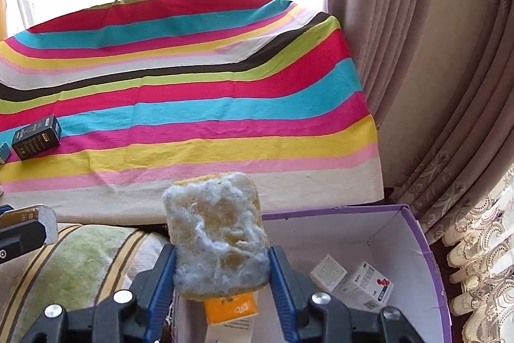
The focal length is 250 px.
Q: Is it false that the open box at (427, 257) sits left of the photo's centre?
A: Yes
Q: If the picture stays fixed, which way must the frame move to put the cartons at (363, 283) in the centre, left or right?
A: Right
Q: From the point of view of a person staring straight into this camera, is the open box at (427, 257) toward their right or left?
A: Left
